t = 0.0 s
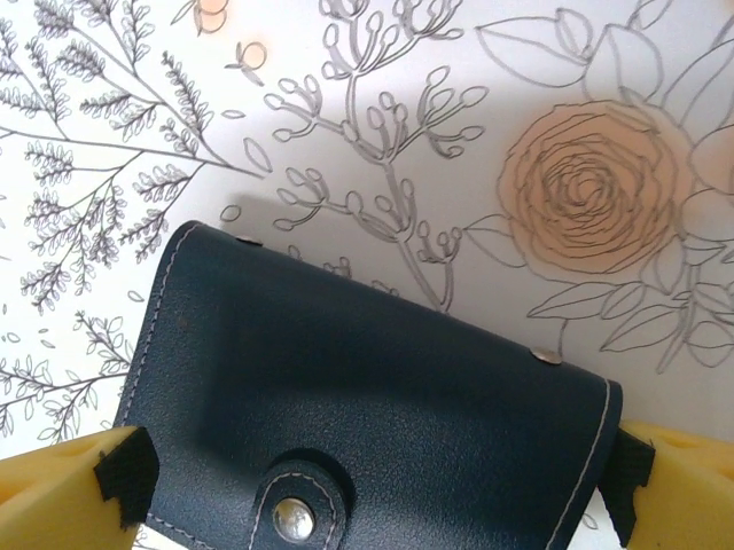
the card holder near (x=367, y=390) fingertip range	12 mm.
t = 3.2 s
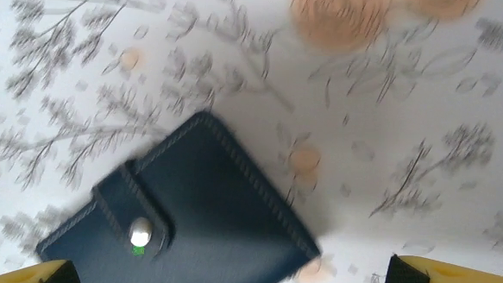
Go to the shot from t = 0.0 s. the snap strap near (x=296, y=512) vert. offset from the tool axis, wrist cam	13 mm down.
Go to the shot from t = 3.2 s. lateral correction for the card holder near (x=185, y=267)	19 mm left.
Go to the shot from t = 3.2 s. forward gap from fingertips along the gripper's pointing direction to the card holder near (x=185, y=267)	37 mm.
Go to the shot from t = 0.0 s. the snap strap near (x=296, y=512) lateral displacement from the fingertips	17 mm left.
